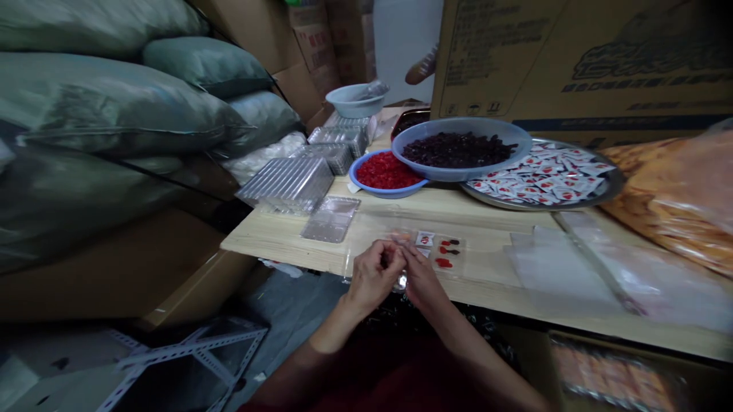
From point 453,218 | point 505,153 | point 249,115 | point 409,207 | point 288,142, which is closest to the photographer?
point 505,153

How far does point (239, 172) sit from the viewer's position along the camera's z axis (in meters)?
0.813

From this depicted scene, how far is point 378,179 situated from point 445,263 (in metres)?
0.340

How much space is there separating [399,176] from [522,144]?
0.958 ft

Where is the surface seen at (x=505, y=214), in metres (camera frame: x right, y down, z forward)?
(0.368, 0.037, 0.489)

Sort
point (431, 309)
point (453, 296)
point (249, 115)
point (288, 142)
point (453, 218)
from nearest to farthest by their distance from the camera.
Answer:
point (431, 309), point (453, 296), point (453, 218), point (249, 115), point (288, 142)

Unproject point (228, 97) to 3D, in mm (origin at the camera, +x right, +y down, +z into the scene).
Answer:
(-518, -522, 655)

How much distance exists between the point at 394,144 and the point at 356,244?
0.370 meters

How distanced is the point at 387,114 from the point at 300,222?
0.922 m

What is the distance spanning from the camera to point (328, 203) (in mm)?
587

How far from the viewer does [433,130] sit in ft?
1.764

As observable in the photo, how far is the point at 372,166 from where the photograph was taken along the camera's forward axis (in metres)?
0.564

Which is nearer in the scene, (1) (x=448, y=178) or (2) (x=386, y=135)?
(1) (x=448, y=178)

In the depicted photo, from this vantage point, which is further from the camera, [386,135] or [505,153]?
[386,135]

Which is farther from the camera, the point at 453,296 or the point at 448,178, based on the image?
the point at 448,178

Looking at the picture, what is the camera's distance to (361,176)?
0.566 meters

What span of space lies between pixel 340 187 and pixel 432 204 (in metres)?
0.318

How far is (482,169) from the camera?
16.85 inches

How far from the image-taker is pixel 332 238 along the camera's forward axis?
495 millimetres

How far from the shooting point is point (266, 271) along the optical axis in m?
1.131

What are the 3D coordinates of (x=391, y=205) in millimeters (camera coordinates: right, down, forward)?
(63, 4, 561)

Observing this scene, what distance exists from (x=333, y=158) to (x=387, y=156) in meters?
0.188

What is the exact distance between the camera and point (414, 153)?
1.632ft
